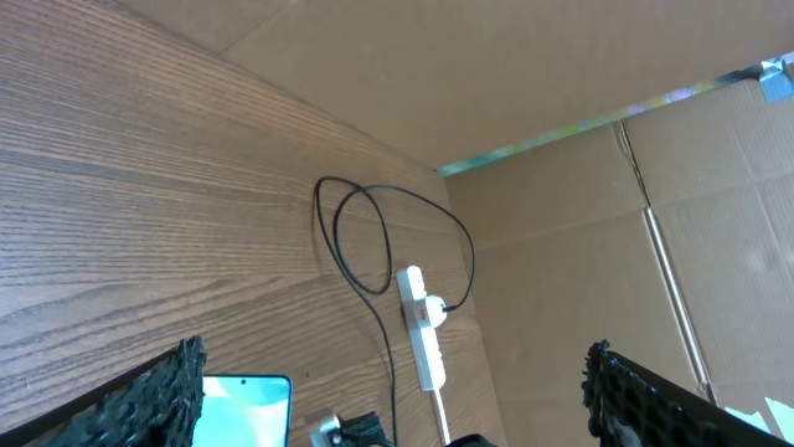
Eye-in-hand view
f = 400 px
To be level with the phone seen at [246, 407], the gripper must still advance 17 cm.
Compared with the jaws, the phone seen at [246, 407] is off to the left.
